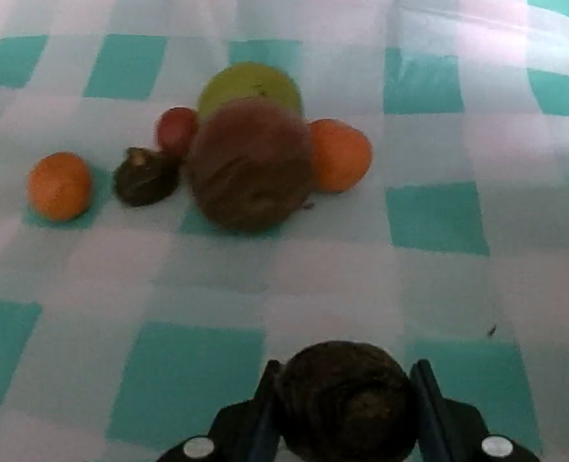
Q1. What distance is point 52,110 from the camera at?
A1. Roughly 9.7 in

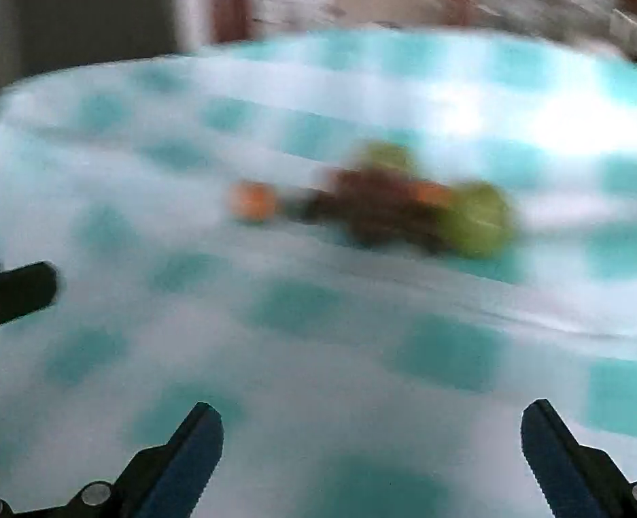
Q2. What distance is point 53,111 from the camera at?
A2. Roughly 14.0 in

